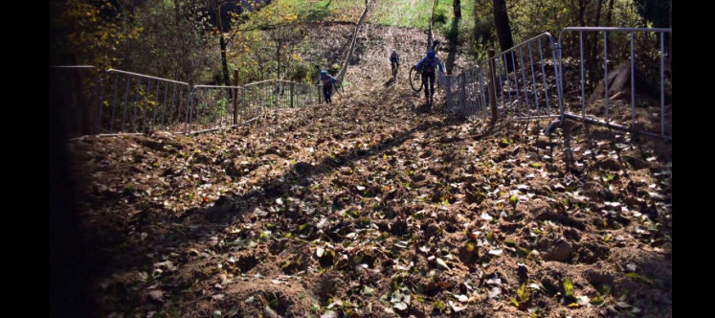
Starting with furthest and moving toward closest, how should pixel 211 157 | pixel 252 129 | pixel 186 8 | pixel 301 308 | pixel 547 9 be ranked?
pixel 186 8
pixel 547 9
pixel 252 129
pixel 211 157
pixel 301 308

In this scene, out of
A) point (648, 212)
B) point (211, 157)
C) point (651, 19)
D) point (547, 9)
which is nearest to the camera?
point (648, 212)

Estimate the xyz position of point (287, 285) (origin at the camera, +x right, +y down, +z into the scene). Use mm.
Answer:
(-513, 931, 3453)

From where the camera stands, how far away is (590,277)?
335cm

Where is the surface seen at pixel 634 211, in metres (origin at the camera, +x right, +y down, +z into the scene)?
(2.45, 0.46, 4.17)

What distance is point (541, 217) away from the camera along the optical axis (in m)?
4.23

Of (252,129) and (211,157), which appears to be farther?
(252,129)

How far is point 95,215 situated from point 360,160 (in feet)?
12.0

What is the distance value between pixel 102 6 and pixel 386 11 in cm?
3939

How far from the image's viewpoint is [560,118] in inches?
253

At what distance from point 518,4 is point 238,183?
46.7 ft

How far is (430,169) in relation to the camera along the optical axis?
625 centimetres

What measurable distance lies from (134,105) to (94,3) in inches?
123

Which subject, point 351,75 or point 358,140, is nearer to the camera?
point 358,140

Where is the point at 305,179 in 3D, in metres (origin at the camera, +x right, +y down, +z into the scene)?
(-0.68, 0.27, 6.18)

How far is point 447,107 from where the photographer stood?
13.1m

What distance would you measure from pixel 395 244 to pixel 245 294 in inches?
55.6

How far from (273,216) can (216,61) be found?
1455 cm

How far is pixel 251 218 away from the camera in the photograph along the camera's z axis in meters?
4.95

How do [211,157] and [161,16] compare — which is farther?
[161,16]

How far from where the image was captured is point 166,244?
429cm

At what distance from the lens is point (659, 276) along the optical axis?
322 centimetres

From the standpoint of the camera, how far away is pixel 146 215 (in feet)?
16.0
